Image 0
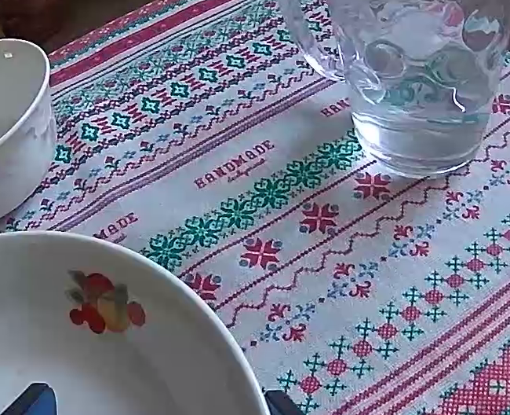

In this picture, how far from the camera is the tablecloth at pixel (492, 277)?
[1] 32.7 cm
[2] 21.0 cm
[2] 21.0 cm

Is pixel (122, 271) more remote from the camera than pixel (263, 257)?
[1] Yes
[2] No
[2] No

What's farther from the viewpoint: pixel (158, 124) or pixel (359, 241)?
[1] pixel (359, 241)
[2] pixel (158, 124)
[2] pixel (158, 124)

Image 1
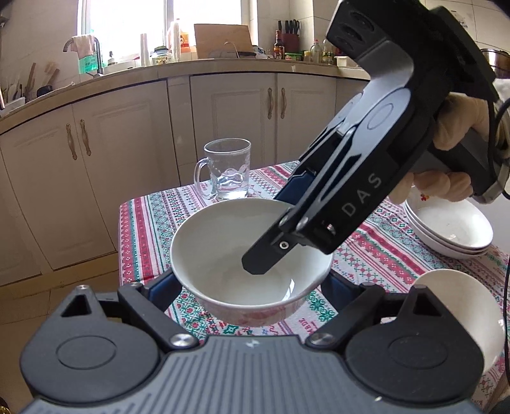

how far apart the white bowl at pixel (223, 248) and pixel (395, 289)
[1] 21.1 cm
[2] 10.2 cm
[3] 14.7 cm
[1] 21.1 cm

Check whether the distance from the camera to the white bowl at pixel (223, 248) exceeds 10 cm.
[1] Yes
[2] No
[1] Yes

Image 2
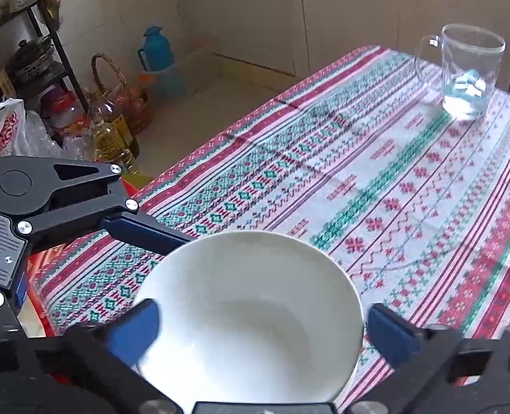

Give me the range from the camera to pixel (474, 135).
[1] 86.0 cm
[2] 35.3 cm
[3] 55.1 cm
[2] 35.3 cm

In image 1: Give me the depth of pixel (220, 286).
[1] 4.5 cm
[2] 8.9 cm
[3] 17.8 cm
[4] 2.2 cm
[3] 17.8 cm

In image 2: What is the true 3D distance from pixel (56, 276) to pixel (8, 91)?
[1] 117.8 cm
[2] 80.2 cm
[1] 117.8 cm

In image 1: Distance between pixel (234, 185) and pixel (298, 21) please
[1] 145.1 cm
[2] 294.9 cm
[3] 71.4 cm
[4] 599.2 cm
[1] 145.1 cm

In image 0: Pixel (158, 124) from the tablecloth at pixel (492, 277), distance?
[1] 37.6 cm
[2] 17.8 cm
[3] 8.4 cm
[2] 17.8 cm

